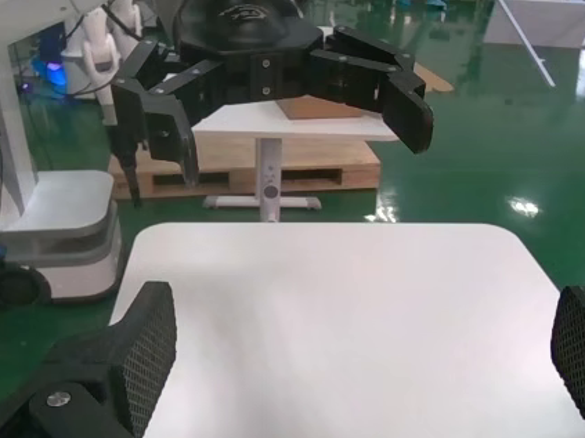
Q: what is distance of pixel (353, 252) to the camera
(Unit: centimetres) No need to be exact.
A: 85
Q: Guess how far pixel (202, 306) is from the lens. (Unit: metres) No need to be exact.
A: 0.76
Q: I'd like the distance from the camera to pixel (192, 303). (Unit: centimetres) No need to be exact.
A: 76
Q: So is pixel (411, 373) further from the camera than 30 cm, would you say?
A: yes
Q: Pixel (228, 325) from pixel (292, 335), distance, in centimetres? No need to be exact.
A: 8
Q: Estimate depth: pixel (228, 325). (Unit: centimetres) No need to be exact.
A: 72
